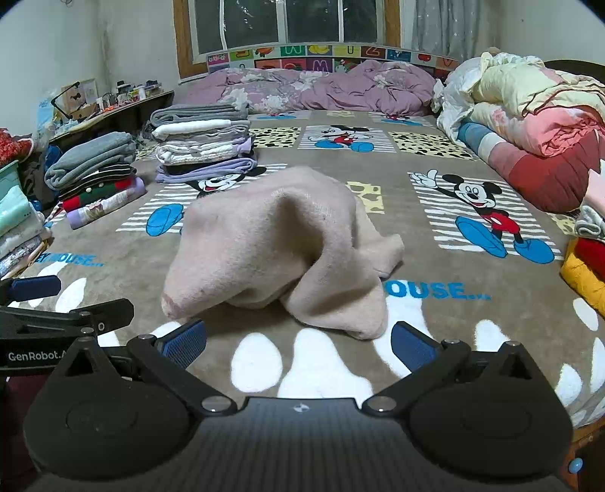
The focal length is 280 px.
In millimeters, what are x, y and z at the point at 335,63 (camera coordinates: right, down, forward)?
(236, -1225, 1484)

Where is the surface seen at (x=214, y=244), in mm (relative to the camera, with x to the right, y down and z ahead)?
(-78, -10, 256)

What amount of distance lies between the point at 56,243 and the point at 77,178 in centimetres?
15.7

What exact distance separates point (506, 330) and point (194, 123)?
73.4cm

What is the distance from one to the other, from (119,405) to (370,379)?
0.253 metres

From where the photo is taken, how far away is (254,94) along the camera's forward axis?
1.386 m

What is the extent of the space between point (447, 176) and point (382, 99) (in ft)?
2.982

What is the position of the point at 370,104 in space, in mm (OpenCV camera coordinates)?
(385, -807, 1318)

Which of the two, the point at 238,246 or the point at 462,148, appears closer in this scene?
the point at 238,246

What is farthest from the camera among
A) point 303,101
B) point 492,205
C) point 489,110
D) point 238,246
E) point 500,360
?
point 303,101

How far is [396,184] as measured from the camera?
1.917ft

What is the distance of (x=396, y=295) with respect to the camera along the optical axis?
333mm

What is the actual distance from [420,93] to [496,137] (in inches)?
29.31

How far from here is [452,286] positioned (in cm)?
33.7

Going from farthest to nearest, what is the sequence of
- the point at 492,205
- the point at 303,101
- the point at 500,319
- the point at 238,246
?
the point at 303,101 → the point at 492,205 → the point at 500,319 → the point at 238,246

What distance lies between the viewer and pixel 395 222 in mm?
465

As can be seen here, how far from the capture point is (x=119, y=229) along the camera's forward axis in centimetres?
49.0

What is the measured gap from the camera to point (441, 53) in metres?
1.299

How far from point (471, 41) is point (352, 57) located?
33.14 inches

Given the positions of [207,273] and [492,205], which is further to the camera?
[492,205]

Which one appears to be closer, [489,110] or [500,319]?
[500,319]

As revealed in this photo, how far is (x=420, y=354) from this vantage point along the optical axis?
0.099m

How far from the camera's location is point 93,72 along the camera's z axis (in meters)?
1.410
